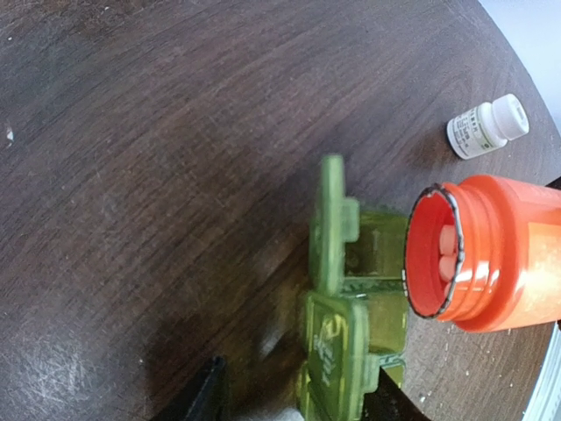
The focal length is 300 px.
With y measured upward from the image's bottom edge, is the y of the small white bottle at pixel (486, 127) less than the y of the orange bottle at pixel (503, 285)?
no

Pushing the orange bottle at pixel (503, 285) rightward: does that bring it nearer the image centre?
no

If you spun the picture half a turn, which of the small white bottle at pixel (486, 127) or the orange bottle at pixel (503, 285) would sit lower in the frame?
the small white bottle

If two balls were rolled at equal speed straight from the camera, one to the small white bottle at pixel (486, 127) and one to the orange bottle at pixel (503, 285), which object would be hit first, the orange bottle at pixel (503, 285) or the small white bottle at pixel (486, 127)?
the orange bottle

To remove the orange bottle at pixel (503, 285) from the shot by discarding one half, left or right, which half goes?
right

